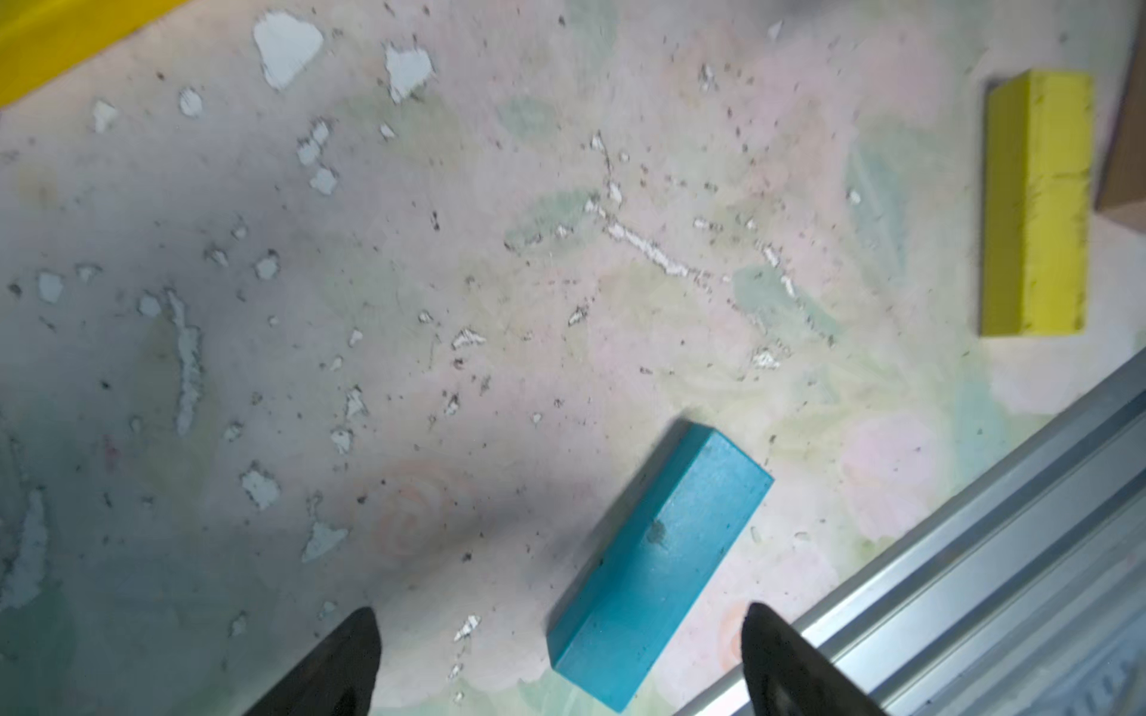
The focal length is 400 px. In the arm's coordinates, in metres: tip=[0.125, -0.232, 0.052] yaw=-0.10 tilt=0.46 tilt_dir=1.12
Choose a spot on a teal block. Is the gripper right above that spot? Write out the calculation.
Teal block: at (661, 565)
Going straight down, the gripper lands at: (538, 536)
Error right in the image ≈ 0.038 m
Error up in the image ≈ -0.006 m
Image right, in the arm's axes = (cos(yaw), sin(yaw)) = (cos(-0.10), sin(-0.10)) = (0.995, -0.100)
Image up, in the arm's axes = (-sin(yaw), cos(yaw)) = (0.100, 0.995)
Move = error right · image right + error up · image up = 0.038 · (0.995, -0.100) + (-0.006) · (0.100, 0.995) = (0.037, -0.010) m
Goal = tip + move = (0.125, -0.232) + (0.037, -0.010) = (0.162, -0.242) m
Distance to move = √(0.037² + (-0.010)²) = 0.038 m
Lined up (within 0.02 m)? 0.038 ≥ 0.02, so no
